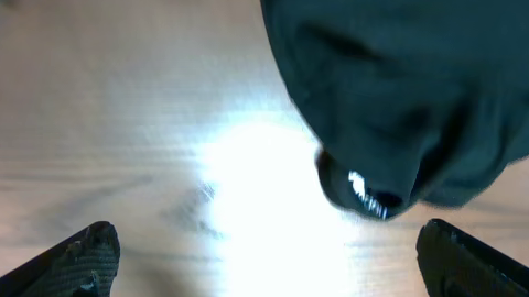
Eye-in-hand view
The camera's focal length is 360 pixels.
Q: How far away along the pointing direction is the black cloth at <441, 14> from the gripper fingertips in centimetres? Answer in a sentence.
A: Projected onto the approach axis, the distance from the fingertips to the black cloth at <441, 14> comes to 15.8 cm.
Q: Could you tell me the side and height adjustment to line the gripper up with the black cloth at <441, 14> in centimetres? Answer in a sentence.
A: The gripper is lined up with the black cloth at <441, 14> once it moves 10.9 cm to the right and 2.9 cm up.
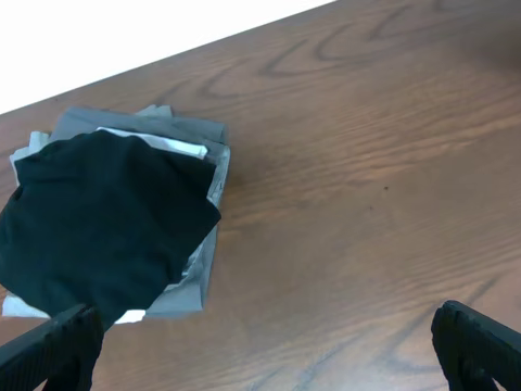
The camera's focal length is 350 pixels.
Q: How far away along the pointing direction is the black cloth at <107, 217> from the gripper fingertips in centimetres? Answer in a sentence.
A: Projected onto the approach axis, the distance from the fingertips to the black cloth at <107, 217> comes to 21.9 cm.
